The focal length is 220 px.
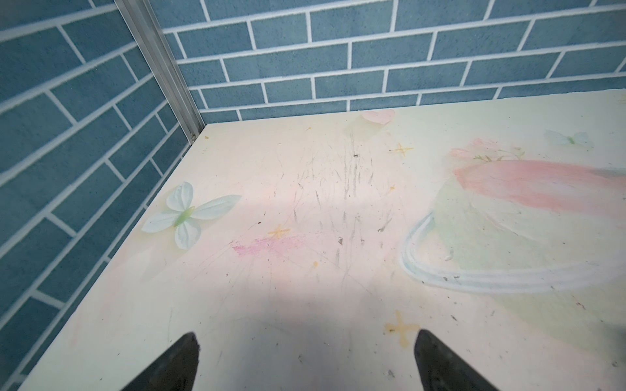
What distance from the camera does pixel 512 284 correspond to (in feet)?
0.568

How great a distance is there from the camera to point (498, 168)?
25.4 centimetres

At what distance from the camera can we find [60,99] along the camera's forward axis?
247 mm

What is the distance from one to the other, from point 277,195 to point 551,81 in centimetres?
47.7

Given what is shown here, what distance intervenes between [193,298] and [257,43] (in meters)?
0.371

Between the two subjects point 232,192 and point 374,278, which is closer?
point 374,278

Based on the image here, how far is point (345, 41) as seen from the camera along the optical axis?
1.138 feet

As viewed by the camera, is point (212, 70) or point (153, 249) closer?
point (153, 249)

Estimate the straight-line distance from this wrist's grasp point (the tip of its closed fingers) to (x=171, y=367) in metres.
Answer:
0.049

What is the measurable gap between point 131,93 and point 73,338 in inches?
12.44

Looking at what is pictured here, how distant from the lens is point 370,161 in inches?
11.49

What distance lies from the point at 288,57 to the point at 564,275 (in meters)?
0.423

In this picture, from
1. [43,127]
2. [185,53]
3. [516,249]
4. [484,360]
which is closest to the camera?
[484,360]

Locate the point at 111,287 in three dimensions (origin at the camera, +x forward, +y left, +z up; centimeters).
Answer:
(21.9, 19.4, -6.9)

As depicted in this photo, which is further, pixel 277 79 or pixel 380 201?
pixel 277 79

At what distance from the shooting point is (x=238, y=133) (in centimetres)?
38.6

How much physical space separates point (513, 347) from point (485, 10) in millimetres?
399

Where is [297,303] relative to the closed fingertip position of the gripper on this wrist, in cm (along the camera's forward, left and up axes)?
(9.1, 0.5, -2.0)

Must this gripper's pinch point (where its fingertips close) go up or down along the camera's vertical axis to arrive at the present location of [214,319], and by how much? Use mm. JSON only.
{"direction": "down", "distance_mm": 32}

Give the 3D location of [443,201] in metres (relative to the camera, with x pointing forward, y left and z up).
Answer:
(0.234, -0.149, 0.012)

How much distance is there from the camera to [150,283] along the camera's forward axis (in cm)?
21.6

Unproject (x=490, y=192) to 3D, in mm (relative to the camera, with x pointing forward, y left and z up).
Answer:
(234, -199, 21)

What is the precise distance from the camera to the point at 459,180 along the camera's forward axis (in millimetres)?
250

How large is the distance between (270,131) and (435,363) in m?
0.365

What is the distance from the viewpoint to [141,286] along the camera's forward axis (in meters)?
0.215

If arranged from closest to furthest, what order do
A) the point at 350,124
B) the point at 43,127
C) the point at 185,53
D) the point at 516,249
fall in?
the point at 516,249 < the point at 43,127 < the point at 350,124 < the point at 185,53

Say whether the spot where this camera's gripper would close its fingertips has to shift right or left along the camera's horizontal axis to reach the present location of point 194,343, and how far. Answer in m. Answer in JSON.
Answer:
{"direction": "left", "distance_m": 0.043}
